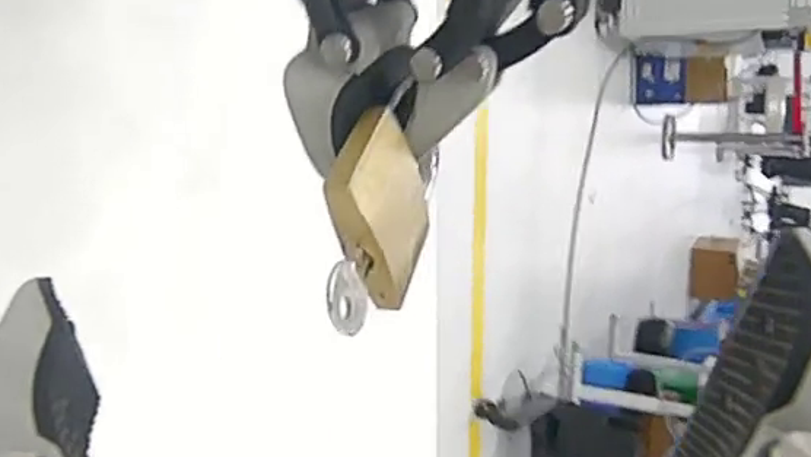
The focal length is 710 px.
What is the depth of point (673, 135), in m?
4.253
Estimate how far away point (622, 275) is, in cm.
369.7
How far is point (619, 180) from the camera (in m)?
3.518
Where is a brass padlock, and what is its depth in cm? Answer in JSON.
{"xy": [377, 190], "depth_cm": 17.1}
